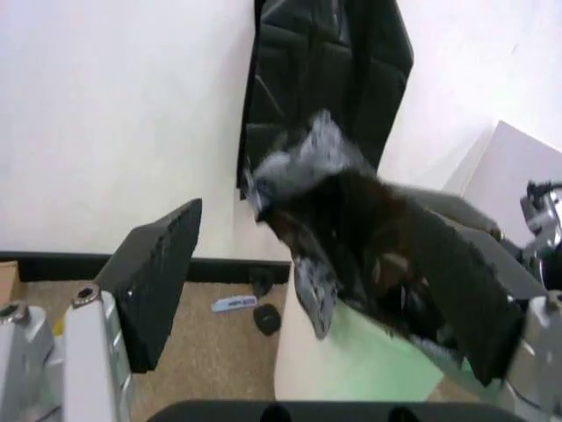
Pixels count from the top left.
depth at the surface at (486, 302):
86 millimeters
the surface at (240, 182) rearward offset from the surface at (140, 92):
80 millimeters
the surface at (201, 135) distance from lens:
530 millimeters
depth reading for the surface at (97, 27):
418 millimeters
